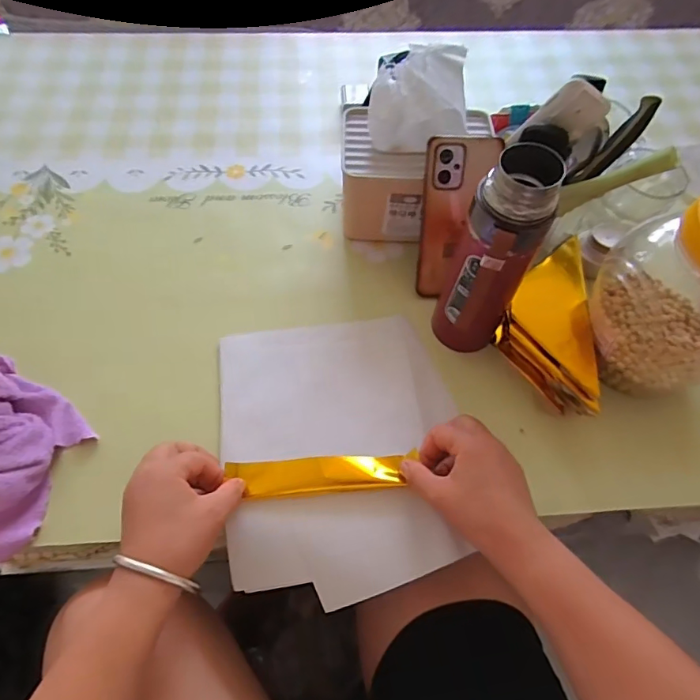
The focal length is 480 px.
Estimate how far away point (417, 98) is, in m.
0.465
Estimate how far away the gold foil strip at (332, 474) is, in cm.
42.9
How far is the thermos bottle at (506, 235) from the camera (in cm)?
41.8
